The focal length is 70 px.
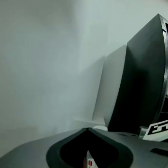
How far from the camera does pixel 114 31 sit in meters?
0.44

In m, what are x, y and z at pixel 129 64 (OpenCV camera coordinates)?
(0.302, -0.140, 0.432)

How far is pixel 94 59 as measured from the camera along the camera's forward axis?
40.9cm

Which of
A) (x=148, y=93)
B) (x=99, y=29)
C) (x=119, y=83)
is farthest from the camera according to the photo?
(x=119, y=83)

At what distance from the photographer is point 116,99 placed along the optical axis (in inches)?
19.79

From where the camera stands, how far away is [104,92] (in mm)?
499

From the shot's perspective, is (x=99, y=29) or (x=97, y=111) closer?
(x=99, y=29)

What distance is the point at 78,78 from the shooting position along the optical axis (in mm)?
417

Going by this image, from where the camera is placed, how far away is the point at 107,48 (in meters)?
0.46

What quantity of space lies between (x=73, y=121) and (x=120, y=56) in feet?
1.81

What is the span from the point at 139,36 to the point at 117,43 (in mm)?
155

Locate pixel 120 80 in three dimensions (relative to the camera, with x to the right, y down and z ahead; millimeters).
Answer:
(269, -32, 491)

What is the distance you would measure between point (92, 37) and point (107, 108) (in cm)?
50.0

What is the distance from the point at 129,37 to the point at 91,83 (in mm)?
460

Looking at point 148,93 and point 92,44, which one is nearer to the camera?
point 148,93

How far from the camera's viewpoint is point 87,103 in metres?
0.43

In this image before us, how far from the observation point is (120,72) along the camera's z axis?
479 millimetres
